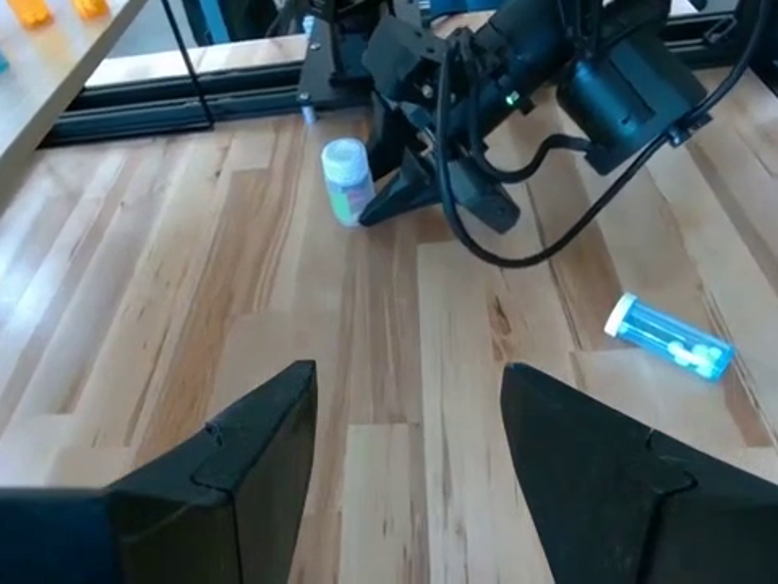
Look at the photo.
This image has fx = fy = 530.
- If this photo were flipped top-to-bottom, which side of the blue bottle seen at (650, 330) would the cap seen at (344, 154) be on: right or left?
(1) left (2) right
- 1
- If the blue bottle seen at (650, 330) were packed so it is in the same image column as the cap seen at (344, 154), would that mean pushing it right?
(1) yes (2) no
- 2
